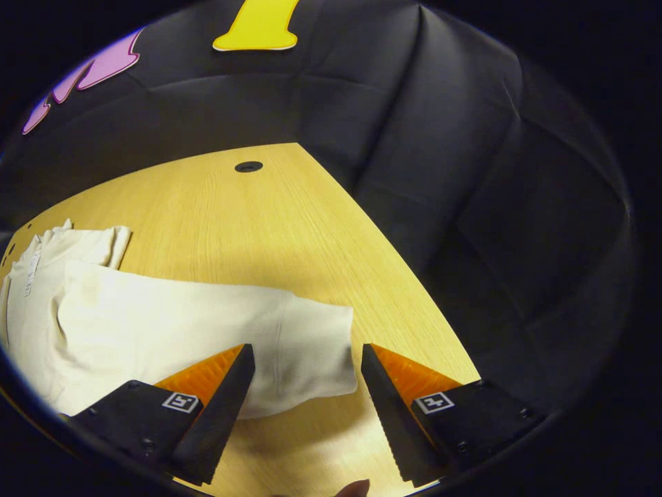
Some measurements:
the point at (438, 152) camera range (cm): 43.1
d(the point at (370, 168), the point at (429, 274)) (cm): 35.2
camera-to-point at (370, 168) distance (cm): 53.0
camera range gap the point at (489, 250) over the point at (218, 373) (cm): 30.9
